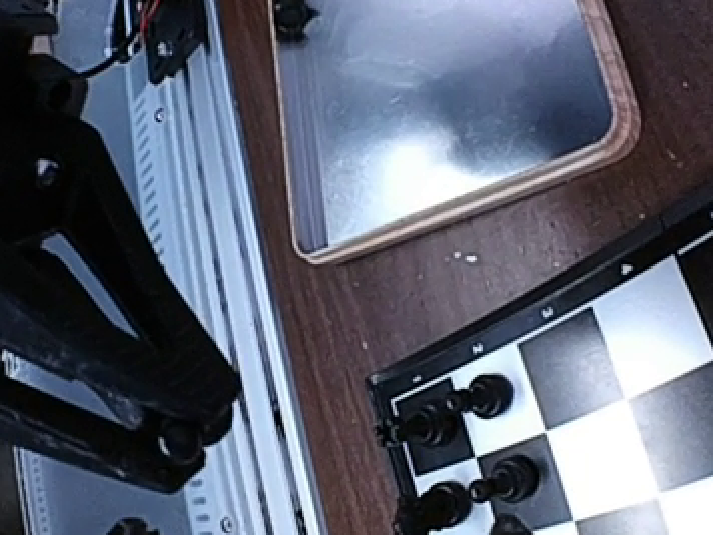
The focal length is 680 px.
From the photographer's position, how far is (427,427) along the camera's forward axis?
9.47 inches

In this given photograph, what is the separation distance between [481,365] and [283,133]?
0.587 ft

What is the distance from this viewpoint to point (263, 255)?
0.367m

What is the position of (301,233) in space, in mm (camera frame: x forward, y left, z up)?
(316, 26, 16)

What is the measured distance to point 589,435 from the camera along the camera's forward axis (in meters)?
0.204

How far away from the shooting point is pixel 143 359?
0.389 ft

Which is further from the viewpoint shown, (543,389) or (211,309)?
(211,309)

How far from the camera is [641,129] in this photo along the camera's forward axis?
0.209 m

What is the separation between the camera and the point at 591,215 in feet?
0.732

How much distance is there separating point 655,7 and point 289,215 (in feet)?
0.687

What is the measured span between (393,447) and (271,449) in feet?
0.360

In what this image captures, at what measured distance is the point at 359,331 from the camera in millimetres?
307

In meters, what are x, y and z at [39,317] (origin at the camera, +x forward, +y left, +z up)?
(0.108, 0.054, -0.010)

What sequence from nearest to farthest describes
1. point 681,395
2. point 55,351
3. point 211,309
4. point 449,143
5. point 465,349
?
1. point 55,351
2. point 681,395
3. point 465,349
4. point 449,143
5. point 211,309

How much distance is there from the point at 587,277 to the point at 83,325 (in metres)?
0.153

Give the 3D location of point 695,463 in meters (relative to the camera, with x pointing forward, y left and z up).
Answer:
(0.176, -0.098, -0.059)

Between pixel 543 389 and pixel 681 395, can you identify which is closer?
pixel 681 395

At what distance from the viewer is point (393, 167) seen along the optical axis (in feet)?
0.953

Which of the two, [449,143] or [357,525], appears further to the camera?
[357,525]

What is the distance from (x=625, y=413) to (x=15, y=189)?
0.177 m

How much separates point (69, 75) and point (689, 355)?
0.181m

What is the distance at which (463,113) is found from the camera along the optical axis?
0.858ft

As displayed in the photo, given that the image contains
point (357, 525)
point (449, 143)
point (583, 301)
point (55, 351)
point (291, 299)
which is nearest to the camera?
point (55, 351)
